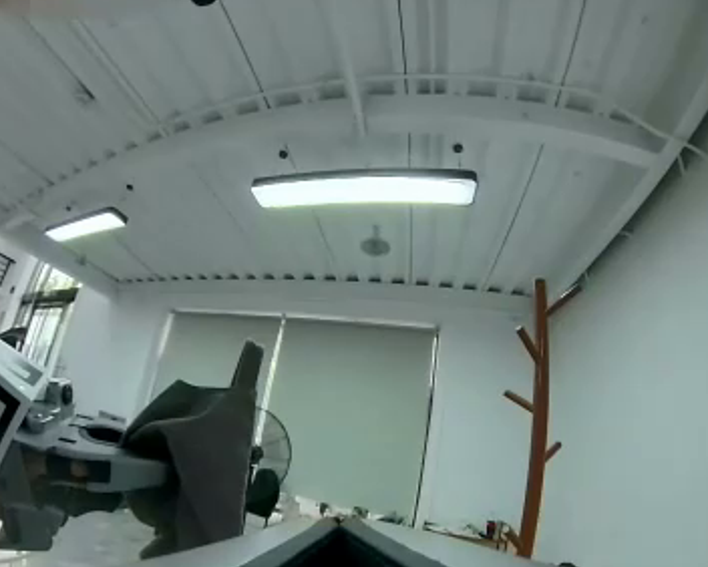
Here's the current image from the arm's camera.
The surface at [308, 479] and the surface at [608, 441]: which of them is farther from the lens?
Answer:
surface at [308, 479]
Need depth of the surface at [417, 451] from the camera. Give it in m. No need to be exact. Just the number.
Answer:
2.5
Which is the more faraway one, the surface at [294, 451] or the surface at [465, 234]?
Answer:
surface at [294, 451]
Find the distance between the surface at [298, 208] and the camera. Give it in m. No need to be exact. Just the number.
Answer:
2.4
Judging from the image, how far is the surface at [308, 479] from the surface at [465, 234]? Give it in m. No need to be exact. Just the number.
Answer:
2.7
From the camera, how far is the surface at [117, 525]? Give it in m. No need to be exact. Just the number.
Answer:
1.8
